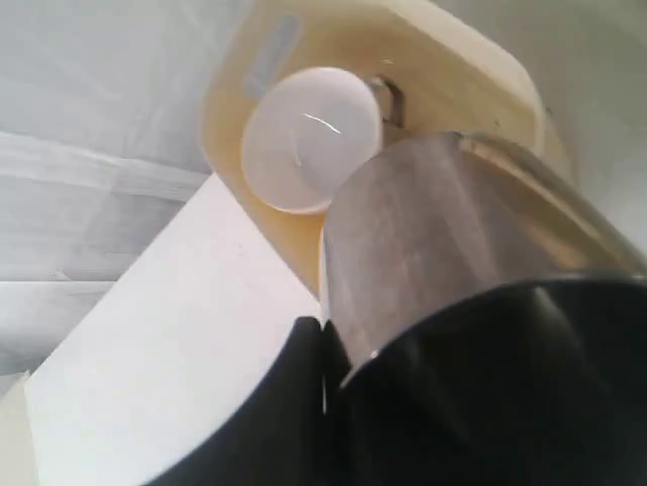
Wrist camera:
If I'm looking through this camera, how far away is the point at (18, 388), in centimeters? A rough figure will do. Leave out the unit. 80
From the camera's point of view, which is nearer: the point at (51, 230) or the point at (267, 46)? point at (267, 46)
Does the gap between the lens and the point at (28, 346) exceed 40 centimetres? Yes
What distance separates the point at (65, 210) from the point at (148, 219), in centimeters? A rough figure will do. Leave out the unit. 11
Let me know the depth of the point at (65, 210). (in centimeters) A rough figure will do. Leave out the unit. 62
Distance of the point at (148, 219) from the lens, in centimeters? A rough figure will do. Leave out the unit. 71
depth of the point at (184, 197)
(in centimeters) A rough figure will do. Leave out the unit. 71
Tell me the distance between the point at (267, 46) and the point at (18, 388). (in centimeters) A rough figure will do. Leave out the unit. 72
